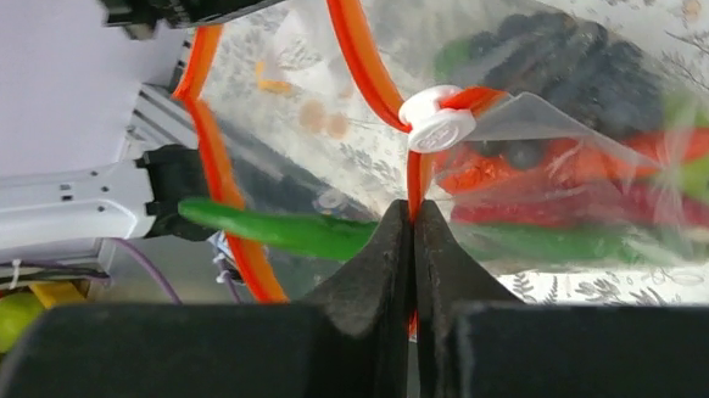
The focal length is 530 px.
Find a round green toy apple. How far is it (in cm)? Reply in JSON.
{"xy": [15, 310], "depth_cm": 74.5}
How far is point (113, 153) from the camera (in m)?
0.795
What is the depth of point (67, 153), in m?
0.741
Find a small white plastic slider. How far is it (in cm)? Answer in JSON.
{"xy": [442, 127], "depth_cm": 12.4}
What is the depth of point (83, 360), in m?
0.032
